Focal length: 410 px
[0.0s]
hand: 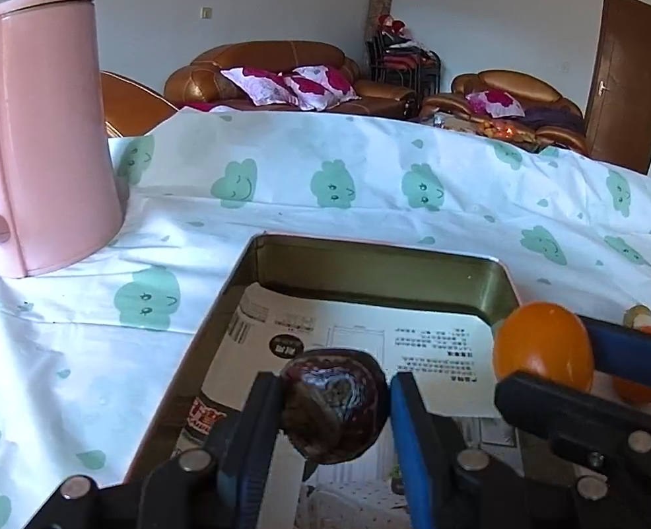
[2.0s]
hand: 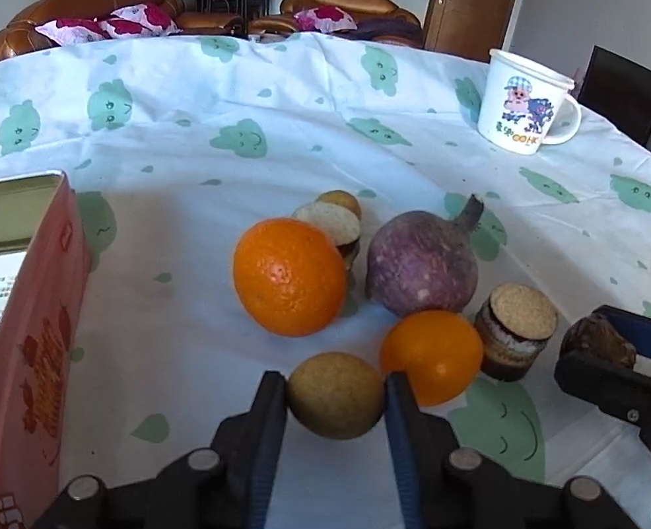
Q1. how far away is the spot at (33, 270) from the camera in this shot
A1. Estimated at 11.3 cm.

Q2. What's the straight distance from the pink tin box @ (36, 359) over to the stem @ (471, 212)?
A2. The distance is about 17.4 cm.

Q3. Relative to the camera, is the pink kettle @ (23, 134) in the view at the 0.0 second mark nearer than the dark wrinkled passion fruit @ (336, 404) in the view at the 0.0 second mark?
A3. No.

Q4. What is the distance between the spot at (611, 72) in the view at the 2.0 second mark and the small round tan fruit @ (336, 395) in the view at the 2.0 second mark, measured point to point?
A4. Just about 209.3 cm.

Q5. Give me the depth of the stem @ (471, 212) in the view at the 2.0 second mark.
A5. 16.1 cm from the camera.

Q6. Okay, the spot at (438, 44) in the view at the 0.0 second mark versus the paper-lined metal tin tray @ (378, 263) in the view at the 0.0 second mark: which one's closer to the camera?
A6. The paper-lined metal tin tray @ (378, 263) in the view at the 0.0 second mark, by the look of it.

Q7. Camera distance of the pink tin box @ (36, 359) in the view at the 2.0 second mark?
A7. 10.6 cm, roughly.

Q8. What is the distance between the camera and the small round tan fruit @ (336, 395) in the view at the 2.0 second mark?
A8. 10.7 cm from the camera.

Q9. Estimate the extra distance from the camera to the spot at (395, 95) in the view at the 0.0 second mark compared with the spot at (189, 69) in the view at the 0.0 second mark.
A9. The spot at (395, 95) in the view at the 0.0 second mark sits 102.1 cm further back.

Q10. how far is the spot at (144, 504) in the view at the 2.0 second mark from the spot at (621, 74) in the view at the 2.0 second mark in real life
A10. Somewhere around 207.4 cm.

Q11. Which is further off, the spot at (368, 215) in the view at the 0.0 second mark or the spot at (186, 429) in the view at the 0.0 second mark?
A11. I think the spot at (368, 215) in the view at the 0.0 second mark.

